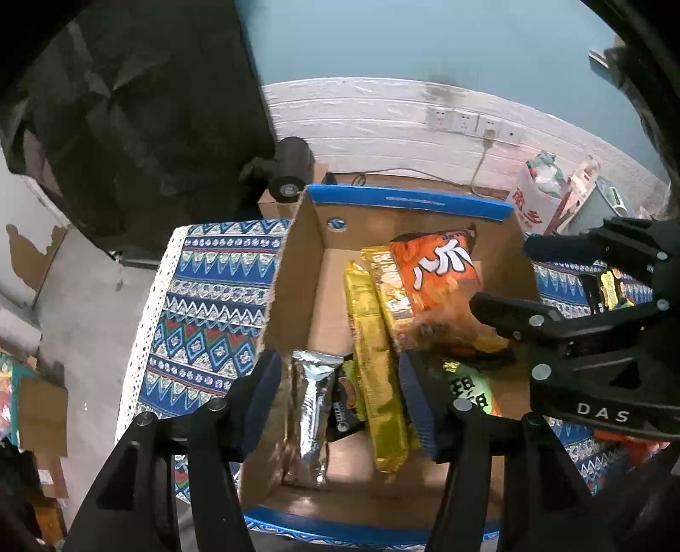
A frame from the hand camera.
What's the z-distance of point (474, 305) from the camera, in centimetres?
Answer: 12.6cm
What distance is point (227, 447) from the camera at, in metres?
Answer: 0.061m
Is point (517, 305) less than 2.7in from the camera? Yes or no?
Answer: No
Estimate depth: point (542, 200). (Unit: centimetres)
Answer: 57.9cm
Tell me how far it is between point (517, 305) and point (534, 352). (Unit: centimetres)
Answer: 2.9cm
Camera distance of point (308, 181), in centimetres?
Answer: 74.0cm
